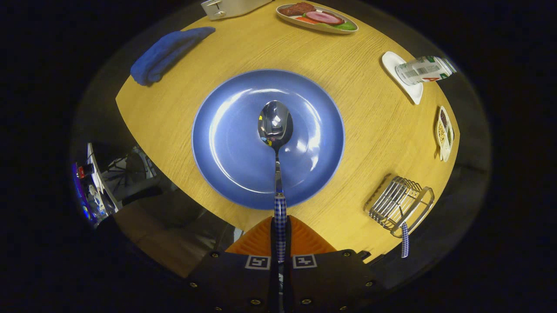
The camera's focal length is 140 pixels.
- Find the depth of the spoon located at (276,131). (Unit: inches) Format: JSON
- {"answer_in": 6.2}
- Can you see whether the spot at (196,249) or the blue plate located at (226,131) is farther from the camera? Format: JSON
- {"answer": "spot at (196,249)"}
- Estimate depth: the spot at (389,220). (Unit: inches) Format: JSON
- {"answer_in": 6.7}
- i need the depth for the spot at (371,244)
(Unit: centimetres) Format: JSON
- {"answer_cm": 26.1}
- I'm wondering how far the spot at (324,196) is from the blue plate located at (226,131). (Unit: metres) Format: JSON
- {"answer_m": 0.189}
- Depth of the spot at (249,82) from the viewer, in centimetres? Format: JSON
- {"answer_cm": 16.2}
